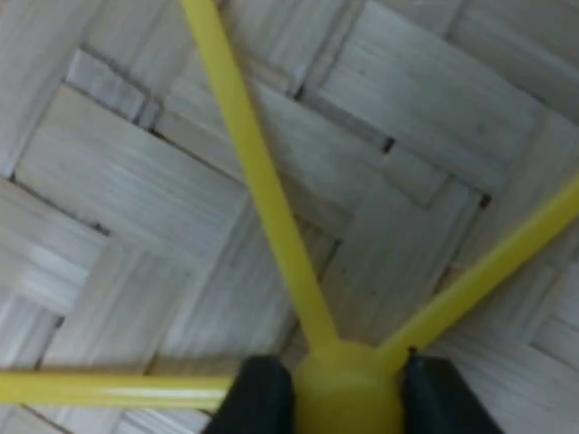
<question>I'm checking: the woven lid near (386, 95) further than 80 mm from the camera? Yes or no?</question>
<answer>yes</answer>
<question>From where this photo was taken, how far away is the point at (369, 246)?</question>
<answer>131 mm</answer>
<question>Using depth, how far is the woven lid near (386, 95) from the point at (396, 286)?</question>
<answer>27 mm</answer>
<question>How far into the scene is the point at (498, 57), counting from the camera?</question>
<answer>129 mm</answer>
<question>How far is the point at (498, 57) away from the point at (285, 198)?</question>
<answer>36 mm</answer>
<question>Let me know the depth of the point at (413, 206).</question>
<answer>131 mm</answer>
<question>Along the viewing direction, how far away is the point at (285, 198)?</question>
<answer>131 mm</answer>
